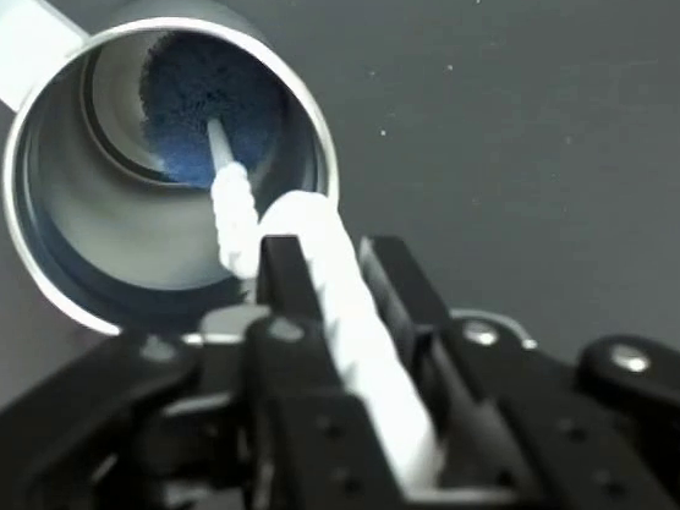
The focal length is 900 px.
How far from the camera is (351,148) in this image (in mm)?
467

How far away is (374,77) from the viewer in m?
0.46

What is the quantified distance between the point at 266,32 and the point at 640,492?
1.234 feet

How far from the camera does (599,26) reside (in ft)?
1.55

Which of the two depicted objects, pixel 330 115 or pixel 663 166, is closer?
pixel 330 115

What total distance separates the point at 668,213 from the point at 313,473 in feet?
1.48

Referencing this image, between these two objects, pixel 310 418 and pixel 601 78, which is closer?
pixel 310 418

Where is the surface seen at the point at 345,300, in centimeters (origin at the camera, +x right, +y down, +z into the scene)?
(0.0, 0.7, 15.3)

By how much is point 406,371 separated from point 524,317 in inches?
14.84

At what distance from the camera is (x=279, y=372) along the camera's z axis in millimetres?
118

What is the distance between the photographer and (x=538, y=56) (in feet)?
1.54

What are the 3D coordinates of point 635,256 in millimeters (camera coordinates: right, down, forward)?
(152, -1, 512)

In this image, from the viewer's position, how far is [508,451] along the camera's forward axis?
0.10 meters

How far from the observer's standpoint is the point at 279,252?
0.524ft

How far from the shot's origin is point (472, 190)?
48.5cm

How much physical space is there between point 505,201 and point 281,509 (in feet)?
1.34

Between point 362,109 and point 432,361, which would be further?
point 362,109

